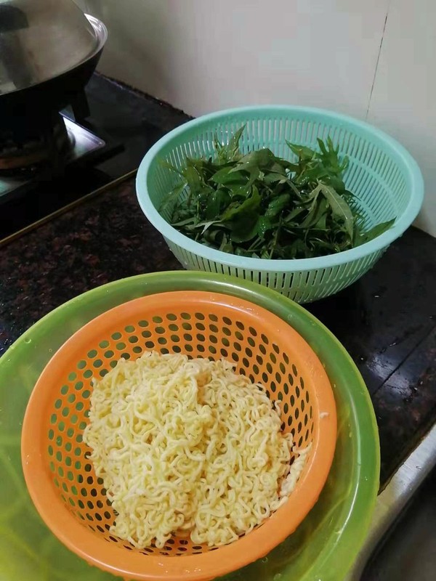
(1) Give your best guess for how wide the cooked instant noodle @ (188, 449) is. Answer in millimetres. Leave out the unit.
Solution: 155
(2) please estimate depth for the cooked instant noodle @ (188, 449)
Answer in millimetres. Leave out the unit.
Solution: 530
